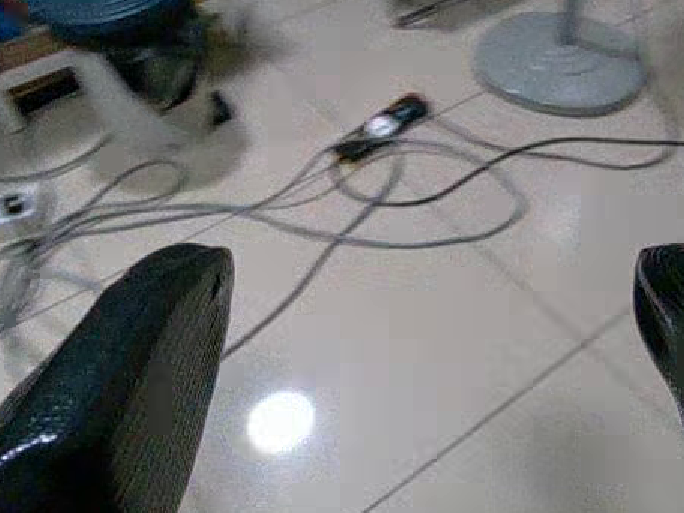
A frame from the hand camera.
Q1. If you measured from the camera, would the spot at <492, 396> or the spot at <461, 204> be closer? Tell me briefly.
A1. That would be the spot at <492, 396>.

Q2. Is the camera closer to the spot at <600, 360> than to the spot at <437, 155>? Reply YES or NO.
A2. YES

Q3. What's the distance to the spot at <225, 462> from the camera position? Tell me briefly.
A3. It's 83.6 cm away.

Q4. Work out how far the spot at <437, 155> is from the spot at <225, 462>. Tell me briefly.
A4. 64.4 cm

